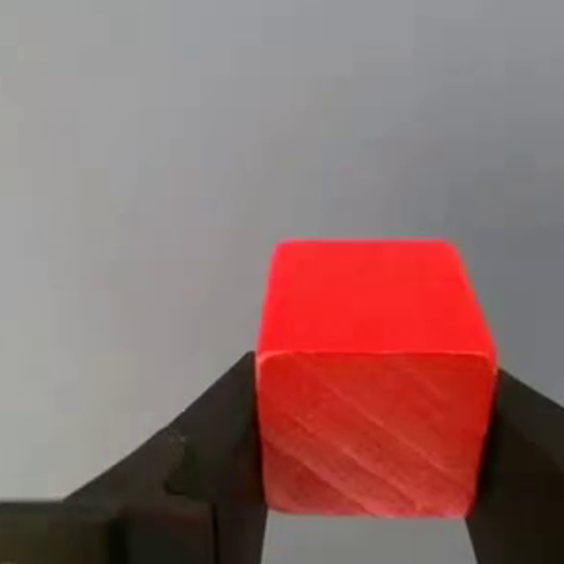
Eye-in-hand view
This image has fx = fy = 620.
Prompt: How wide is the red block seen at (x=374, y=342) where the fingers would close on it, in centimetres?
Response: Approximately 3.0 centimetres.

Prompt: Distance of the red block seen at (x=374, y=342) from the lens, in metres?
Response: The depth is 0.078 metres.

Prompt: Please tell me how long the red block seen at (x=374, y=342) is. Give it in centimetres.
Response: About 4.2 centimetres.

